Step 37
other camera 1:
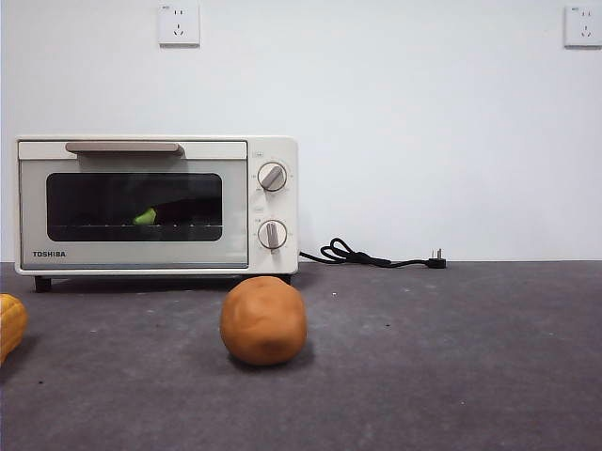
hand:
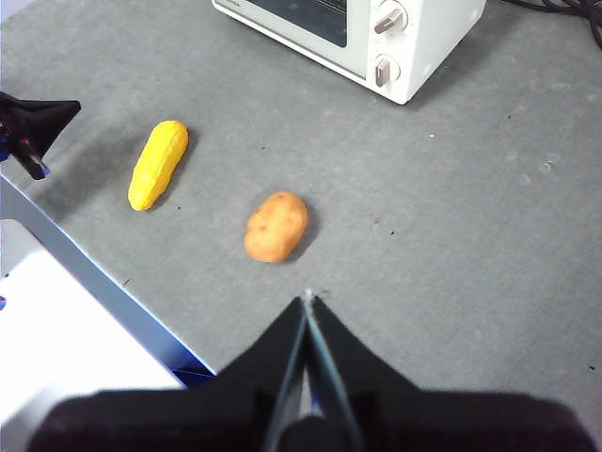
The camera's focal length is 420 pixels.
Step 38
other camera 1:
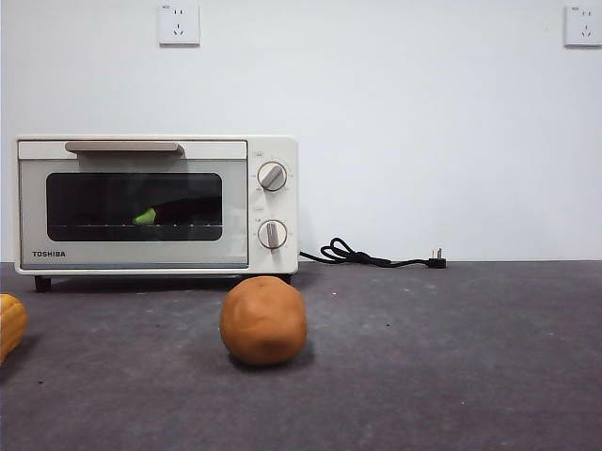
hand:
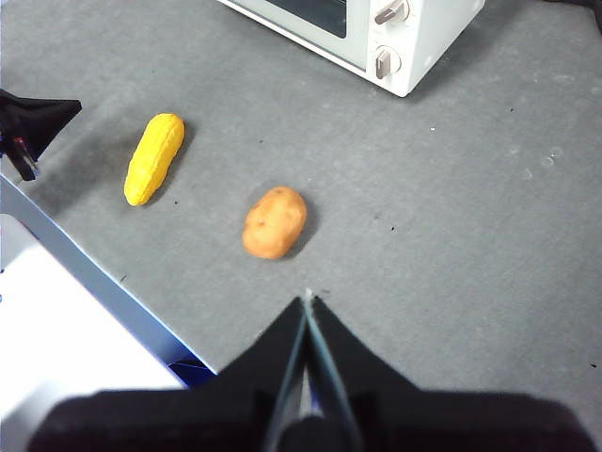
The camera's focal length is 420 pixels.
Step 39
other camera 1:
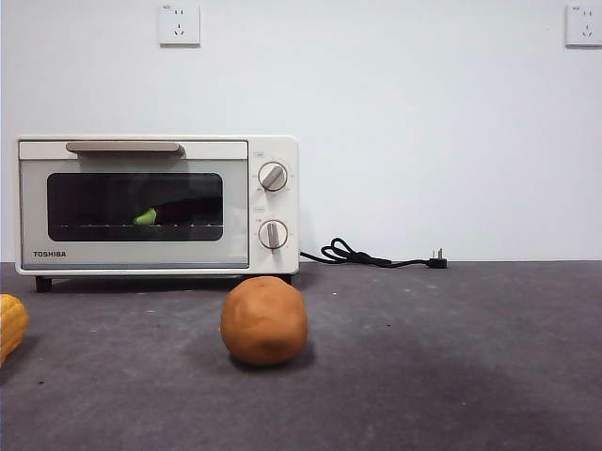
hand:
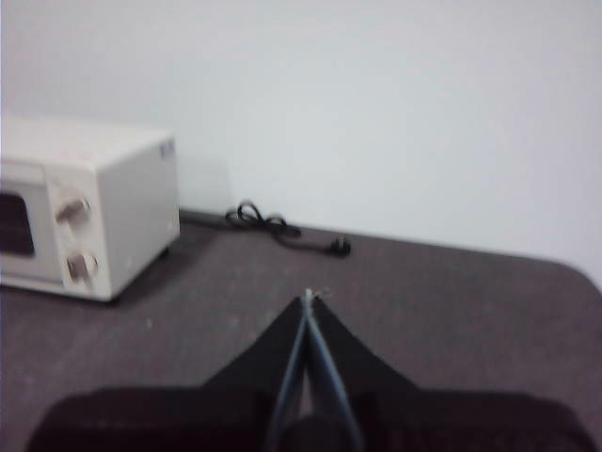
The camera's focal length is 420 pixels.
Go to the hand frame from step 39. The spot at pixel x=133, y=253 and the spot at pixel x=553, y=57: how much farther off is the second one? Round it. approximately 0.11 m
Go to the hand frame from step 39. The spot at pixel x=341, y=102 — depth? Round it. approximately 0.76 m
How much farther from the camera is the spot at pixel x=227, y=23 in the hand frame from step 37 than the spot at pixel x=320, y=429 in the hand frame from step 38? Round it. 0.60 m
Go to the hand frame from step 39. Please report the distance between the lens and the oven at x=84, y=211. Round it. approximately 0.48 m
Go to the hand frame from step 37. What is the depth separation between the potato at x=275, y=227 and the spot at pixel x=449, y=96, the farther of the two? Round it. approximately 0.13 m
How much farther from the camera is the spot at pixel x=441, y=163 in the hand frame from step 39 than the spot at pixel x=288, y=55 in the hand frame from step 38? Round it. 0.14 m
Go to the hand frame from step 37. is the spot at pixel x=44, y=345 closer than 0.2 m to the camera nope
